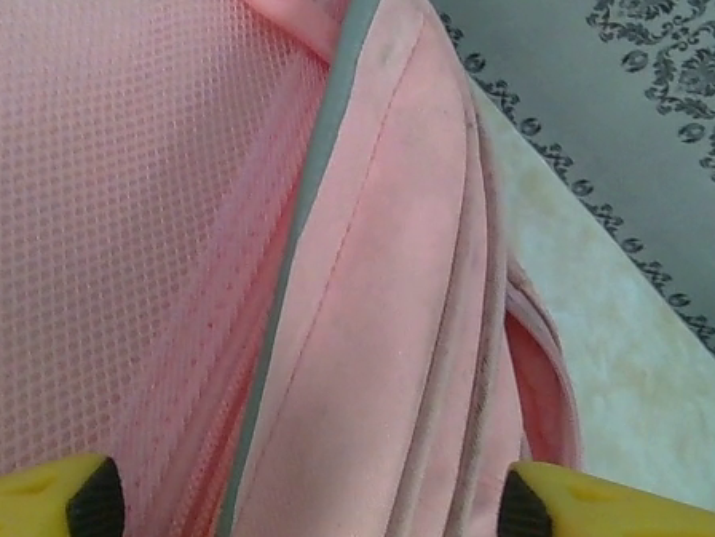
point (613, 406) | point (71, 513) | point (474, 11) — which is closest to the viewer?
point (71, 513)

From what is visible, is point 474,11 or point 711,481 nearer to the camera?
point 711,481

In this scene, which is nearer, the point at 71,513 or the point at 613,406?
the point at 71,513

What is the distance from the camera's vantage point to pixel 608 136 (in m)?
0.431

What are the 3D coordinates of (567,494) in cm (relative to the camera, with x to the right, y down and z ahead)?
(2.6, 2.8, 8.1)

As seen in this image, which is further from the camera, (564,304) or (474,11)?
(474,11)

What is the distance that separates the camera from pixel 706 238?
1.483ft

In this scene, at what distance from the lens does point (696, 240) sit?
45.5cm

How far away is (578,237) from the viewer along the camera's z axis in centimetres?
36.8

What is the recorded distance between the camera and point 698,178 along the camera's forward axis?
0.426m

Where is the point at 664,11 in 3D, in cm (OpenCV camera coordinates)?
(17.5, -14.7, 37.0)

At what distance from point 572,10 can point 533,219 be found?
0.464 ft

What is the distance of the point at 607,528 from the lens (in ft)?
0.237

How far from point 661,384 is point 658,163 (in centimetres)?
15.0

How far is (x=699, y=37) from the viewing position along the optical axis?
0.371 meters

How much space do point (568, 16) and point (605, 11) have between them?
0.021 metres

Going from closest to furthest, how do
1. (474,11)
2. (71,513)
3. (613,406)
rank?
(71,513) → (613,406) → (474,11)

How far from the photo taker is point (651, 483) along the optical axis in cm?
33.1

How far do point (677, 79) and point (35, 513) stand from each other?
16.55 inches

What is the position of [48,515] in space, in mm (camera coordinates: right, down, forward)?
(-35, 28, 69)

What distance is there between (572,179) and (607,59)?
0.299 ft

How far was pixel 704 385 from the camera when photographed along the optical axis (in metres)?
0.400

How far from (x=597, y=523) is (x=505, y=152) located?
0.298 m
